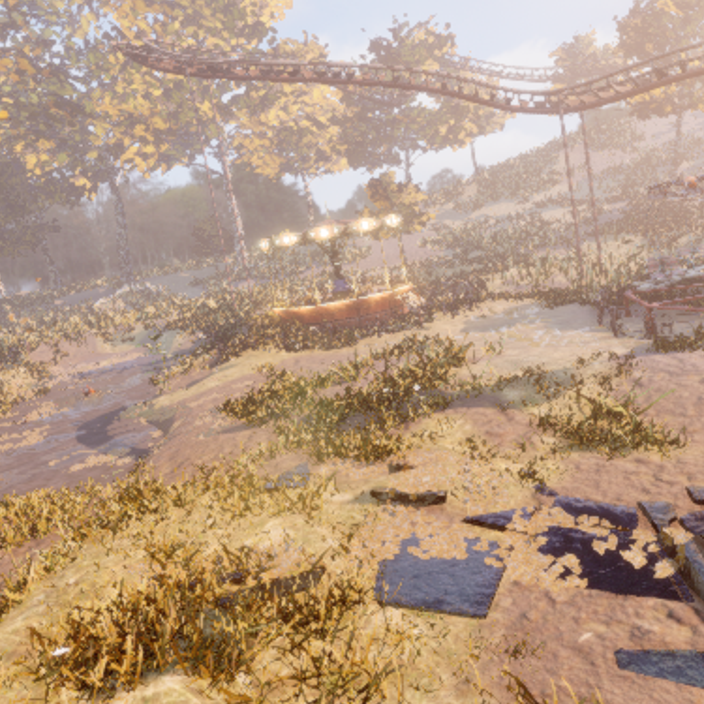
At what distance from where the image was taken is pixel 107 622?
22.2ft

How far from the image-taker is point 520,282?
33.8 m

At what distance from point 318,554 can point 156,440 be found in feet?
33.6

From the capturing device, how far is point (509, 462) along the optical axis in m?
10.5

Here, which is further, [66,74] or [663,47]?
[66,74]

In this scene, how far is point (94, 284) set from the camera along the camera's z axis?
244ft

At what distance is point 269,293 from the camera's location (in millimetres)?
41265

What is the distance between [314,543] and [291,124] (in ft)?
206

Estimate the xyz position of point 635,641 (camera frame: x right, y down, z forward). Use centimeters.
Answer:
(273, 277, 607)

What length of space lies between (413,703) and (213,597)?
2915mm

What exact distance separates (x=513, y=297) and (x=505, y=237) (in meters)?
20.7

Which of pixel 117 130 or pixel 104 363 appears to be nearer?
pixel 104 363

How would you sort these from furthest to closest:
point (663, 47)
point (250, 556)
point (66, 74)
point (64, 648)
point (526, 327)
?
point (66, 74) > point (663, 47) > point (526, 327) > point (250, 556) > point (64, 648)

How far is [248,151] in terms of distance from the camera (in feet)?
222

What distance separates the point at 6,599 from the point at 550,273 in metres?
30.2

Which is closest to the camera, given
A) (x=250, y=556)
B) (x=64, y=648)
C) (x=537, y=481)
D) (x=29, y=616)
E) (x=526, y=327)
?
(x=64, y=648)

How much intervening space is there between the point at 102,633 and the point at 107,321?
38845 mm

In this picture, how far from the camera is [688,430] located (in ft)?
35.3

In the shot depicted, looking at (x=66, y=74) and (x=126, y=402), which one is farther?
(x=66, y=74)

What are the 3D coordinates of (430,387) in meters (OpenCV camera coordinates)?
(1.99, 0.87, 15.51)

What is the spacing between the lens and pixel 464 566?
780 cm

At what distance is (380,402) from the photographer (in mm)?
14659

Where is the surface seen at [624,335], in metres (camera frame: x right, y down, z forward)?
(7.89, -0.55, 17.74)
